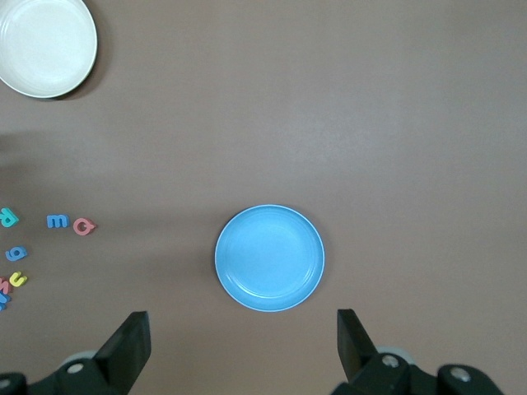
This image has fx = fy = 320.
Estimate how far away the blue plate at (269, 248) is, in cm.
57.5
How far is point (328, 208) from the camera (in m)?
0.585
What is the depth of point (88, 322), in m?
0.613
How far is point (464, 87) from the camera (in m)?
0.561
